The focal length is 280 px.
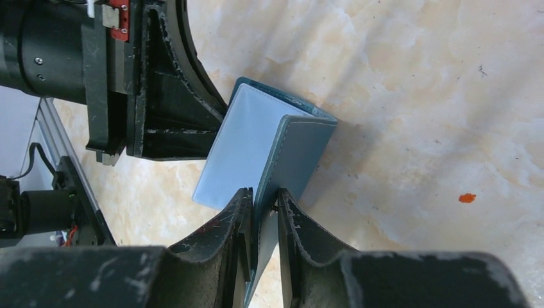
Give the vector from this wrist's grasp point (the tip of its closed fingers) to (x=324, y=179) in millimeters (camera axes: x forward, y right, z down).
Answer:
(41, 40, -4)

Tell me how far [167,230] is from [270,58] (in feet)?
0.679

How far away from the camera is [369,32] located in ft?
0.575

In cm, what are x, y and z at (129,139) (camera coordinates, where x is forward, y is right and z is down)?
(17.2, -8.9, -1.0)

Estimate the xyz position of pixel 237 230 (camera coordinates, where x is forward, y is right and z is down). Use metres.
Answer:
(0.091, -0.011, 0.025)

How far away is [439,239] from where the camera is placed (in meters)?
0.148

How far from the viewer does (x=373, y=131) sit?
172mm

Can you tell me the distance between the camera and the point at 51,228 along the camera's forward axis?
0.399 meters

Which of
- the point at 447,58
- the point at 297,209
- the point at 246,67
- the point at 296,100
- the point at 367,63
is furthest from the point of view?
the point at 246,67

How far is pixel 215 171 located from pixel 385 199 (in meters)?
0.116

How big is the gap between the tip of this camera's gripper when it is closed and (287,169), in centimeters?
1.8

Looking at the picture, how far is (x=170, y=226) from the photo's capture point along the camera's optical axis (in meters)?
0.294

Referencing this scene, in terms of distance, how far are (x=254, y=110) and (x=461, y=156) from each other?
0.404ft

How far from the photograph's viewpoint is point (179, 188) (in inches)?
11.32

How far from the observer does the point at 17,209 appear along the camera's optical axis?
0.366 meters

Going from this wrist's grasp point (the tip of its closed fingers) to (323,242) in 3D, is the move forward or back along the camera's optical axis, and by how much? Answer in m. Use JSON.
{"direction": "back", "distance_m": 0.071}

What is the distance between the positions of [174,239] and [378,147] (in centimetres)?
22.5

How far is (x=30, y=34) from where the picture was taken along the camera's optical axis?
0.451ft

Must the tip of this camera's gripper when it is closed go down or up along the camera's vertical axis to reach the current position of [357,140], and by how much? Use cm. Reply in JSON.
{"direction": "up", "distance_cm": 3.0}

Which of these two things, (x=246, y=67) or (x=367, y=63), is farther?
(x=246, y=67)

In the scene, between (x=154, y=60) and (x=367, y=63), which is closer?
(x=154, y=60)

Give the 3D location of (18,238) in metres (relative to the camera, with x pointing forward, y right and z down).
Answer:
(0.360, -0.333, 0.108)

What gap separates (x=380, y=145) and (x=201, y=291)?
146 millimetres

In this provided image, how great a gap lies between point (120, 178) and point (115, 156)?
0.231 metres

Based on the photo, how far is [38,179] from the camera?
1.875 ft

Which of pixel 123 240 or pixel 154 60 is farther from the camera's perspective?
pixel 123 240

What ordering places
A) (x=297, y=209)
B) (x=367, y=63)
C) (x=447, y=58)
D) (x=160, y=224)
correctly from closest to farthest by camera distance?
(x=297, y=209) < (x=447, y=58) < (x=367, y=63) < (x=160, y=224)
